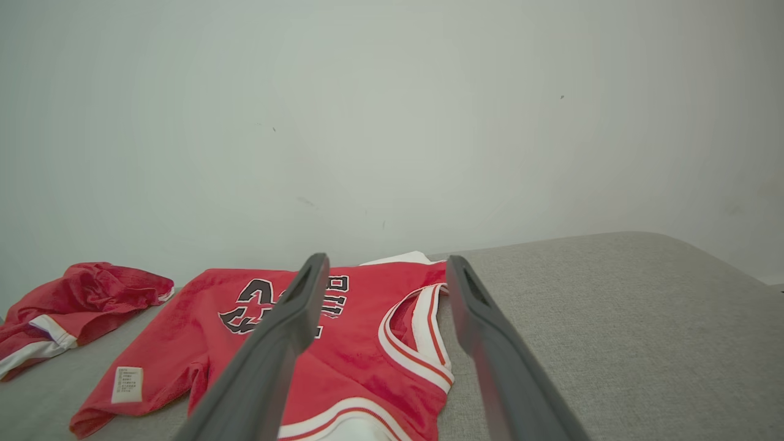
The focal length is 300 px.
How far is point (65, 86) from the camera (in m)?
0.64
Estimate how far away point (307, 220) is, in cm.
68.9
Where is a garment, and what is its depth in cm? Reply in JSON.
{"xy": [80, 305], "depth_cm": 43.9}
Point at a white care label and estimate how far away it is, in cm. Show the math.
Location: (126, 392)
Opposite edges: (126, 401), (127, 367)
Size in pixels = sqrt((127 - 126)^2 + (401 - 367)^2) = 34 px
True size: about 3.1 cm
Distance from the camera = focal length * true size / size in pixels = 300 * 3.1 / 34 = 27.4 cm
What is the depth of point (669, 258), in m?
0.35
